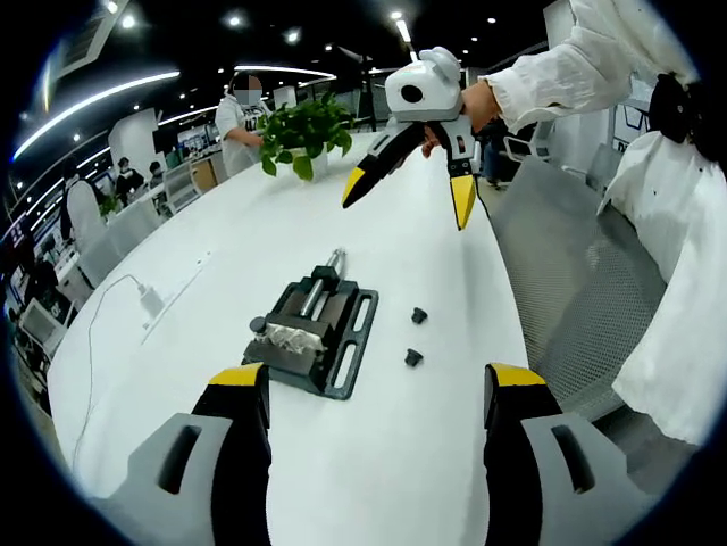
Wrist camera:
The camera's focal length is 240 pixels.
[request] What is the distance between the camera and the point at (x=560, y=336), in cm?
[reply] 20.8 cm
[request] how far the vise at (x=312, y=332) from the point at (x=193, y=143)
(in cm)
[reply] 674.0 cm
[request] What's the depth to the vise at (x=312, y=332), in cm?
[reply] 22.5 cm
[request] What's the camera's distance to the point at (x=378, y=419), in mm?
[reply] 190 mm
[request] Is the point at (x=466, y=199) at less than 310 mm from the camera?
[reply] yes
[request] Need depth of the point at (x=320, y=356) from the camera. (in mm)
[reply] 218 mm
